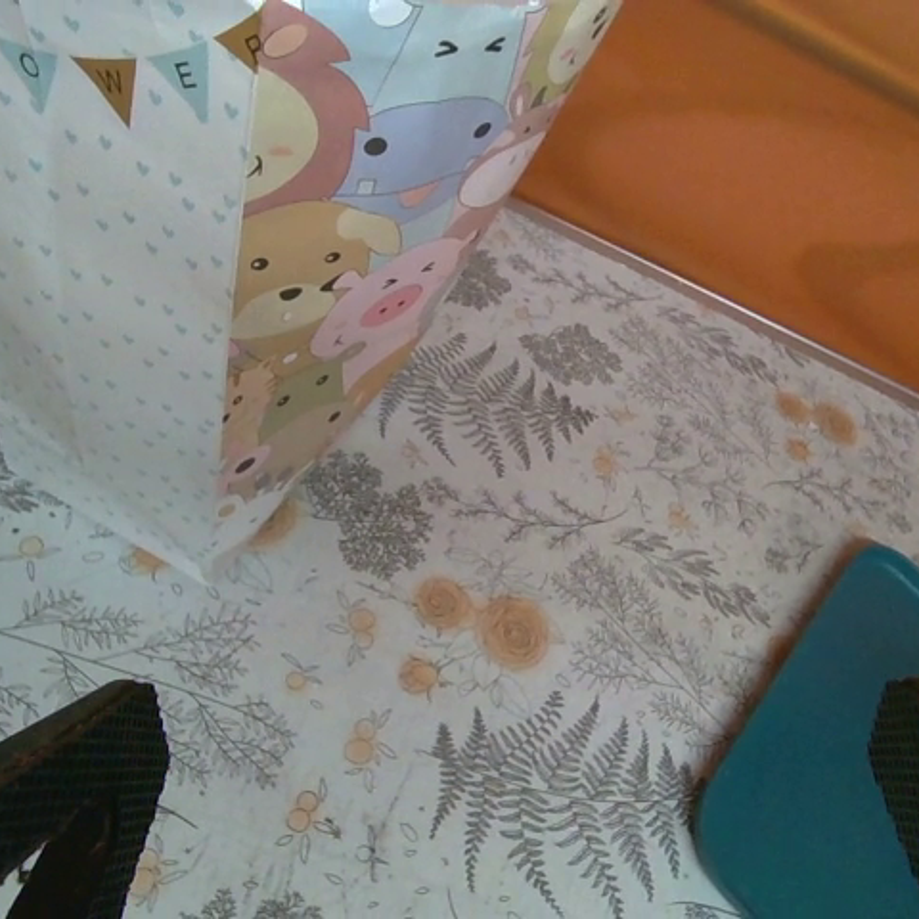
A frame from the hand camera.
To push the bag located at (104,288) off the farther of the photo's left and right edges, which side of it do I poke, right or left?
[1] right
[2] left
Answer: 2
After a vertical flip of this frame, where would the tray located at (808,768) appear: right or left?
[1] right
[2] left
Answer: 1
